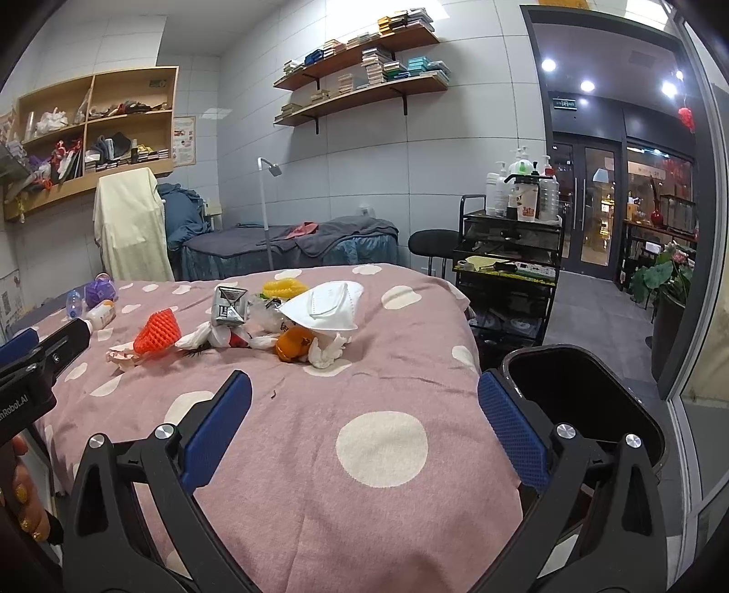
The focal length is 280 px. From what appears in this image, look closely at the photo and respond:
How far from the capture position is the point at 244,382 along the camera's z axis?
4.15 inches

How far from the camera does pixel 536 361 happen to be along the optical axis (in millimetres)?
400

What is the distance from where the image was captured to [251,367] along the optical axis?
32.1 cm

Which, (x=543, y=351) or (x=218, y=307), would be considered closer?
(x=218, y=307)

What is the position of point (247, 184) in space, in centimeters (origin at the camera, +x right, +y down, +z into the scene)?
(-112.1, -105.0, 233.6)

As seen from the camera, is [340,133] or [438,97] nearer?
[438,97]

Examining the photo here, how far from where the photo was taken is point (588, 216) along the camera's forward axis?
3.05m

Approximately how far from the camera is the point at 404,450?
18.4cm

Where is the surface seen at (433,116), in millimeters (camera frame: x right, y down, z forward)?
(349, -926, 1213)

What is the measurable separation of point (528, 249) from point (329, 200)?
4.473 feet

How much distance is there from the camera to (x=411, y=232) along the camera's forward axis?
152.8 cm

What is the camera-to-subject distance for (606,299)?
244.5 centimetres

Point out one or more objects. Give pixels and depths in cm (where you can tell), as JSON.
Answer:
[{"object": "net", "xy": [157, 331]}, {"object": "black trolley", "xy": [506, 273], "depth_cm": 71.6}, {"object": "black bin", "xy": [587, 402], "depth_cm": 35.3}, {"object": "stool", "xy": [431, 243], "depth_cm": 125.7}]

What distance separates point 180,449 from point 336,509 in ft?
0.41

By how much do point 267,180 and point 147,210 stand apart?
3.698 feet

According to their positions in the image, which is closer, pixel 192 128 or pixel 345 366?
pixel 345 366

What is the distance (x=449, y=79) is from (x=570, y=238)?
3490mm

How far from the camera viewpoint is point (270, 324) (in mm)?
422
